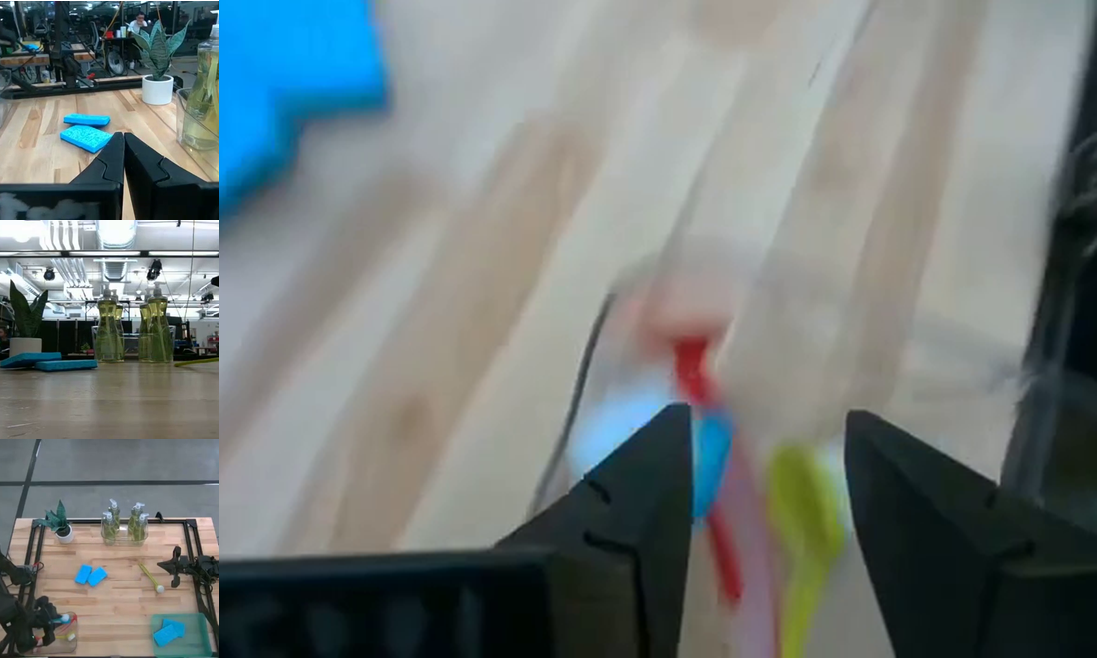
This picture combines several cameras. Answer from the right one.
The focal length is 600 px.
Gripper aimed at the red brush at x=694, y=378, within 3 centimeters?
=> no
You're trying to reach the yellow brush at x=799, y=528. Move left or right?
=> right
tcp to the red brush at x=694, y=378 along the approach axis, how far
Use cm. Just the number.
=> 15
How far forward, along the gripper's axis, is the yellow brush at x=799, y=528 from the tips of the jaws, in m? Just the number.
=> 0.13
